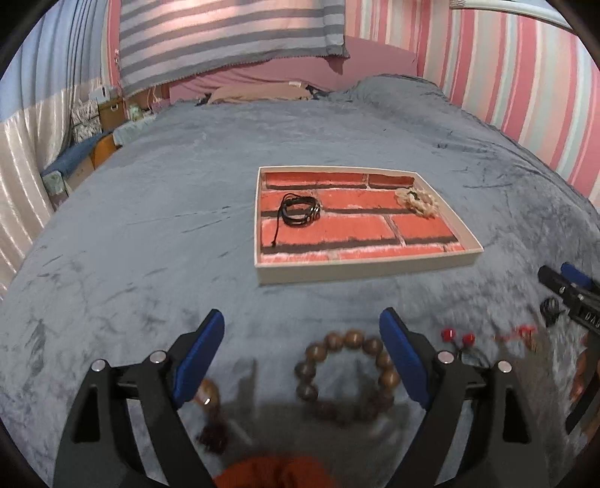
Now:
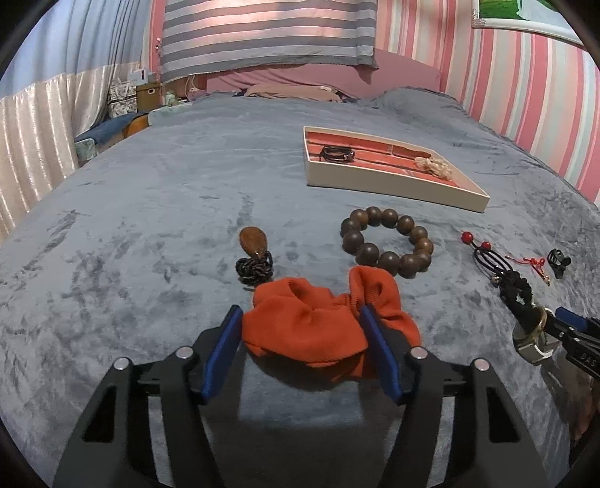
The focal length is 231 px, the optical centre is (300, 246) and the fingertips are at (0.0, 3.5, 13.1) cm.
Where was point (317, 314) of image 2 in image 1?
out of view
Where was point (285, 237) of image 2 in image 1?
[233, 387]
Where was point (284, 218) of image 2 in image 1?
[231, 357]
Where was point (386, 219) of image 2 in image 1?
[350, 343]
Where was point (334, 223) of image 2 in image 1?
[288, 359]
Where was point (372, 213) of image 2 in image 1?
[332, 343]
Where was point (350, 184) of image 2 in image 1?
[310, 279]
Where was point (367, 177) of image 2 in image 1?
[331, 270]
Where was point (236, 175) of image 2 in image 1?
[178, 270]
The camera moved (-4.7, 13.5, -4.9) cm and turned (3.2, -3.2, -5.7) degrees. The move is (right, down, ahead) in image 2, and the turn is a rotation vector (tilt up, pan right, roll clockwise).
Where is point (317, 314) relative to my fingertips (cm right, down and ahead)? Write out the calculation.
Same point in image 1: out of view, so can't triangulate
Depth by eye ~ 10.7 cm
Right of the camera = (x - centre x) * depth / focal length = (317 - 300) * 10.7 / 231 = 0.8 cm
Down from the camera = (y - centre y) * depth / focal length = (314 - 246) * 10.7 / 231 = 3.1 cm
From the fingertips = (right, down, depth) - fingertips = (0.8, 3.1, 10.7) - (0.0, 3.5, 13.1) = (0.8, -0.4, -2.4) cm
Is that point where the fingertips would close? yes
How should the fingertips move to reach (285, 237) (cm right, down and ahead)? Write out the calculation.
Same point in image 1: (233, 387)
Lens distortion: too large to triangulate
Depth by eye ~ 21.6 cm
Right of the camera = (x - centre x) * depth / focal length = (285 - 300) * 21.6 / 231 = -1.4 cm
Down from the camera = (y - centre y) * depth / focal length = (237 - 246) * 21.6 / 231 = -0.8 cm
From the fingertips = (right, down, depth) - fingertips = (-1.4, -0.8, 21.6) - (0.0, 3.5, 13.1) = (-1.4, -4.3, 8.5) cm
Is that point where the fingertips would close? no
